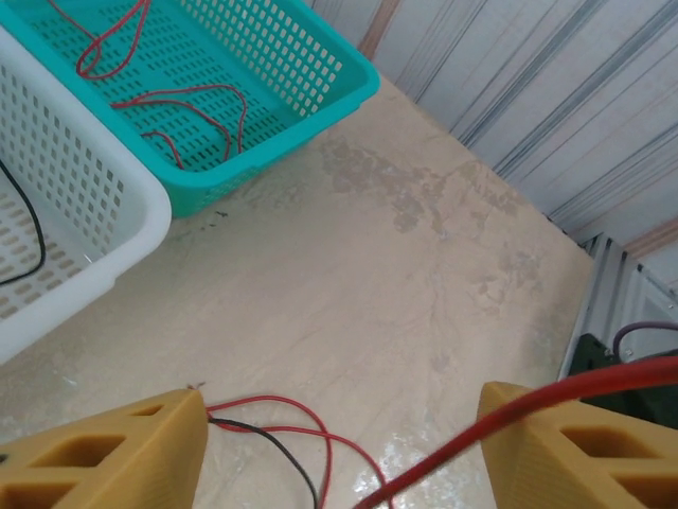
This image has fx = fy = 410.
Moving sideways, through which edge could the white basket seen at x=102, y=209 leave the frame only after the longer trip: right or left?
right

Sharing only one half of the picture, left or right, which half would mostly leave out the white basket seen at x=102, y=209?
right

